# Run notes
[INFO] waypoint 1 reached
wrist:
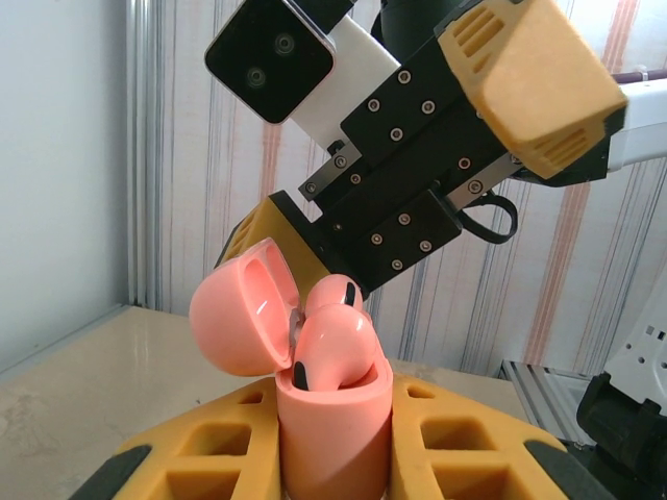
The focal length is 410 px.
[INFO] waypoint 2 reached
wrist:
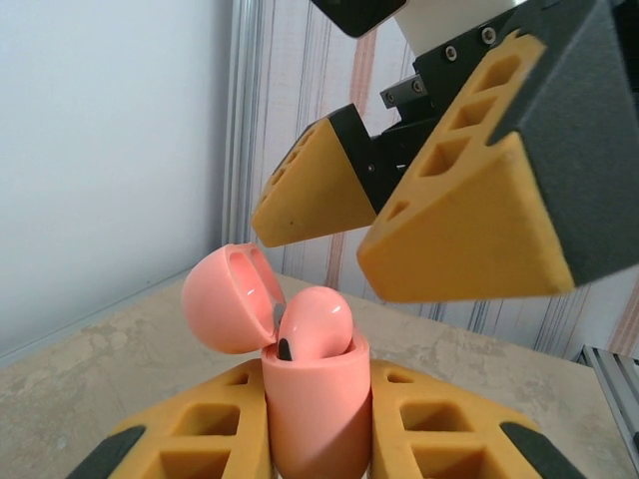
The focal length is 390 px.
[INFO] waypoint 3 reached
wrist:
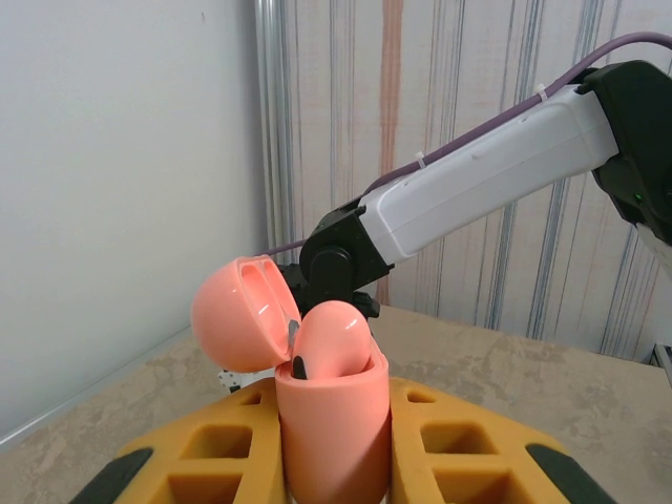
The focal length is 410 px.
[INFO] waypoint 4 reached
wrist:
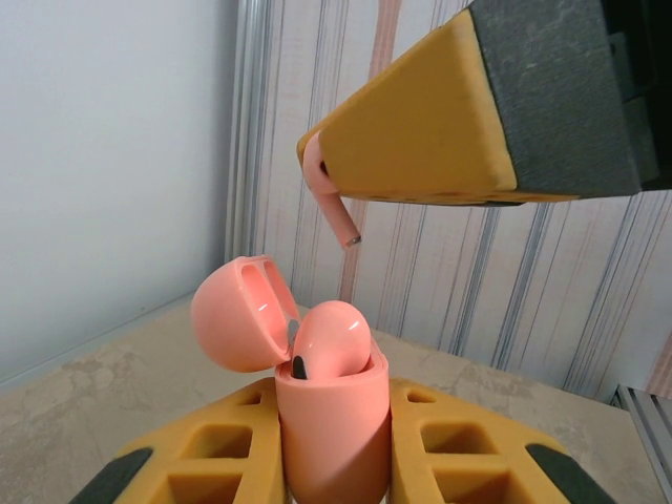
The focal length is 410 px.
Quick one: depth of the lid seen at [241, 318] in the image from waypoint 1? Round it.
The lid seen at [241, 318] in the image from waypoint 1 sits about 7 cm away.
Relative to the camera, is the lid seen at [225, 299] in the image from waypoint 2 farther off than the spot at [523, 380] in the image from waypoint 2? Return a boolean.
False
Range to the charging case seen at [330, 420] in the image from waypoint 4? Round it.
About 7 cm from the camera.
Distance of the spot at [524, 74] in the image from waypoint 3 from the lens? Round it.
Looks like 64 cm.
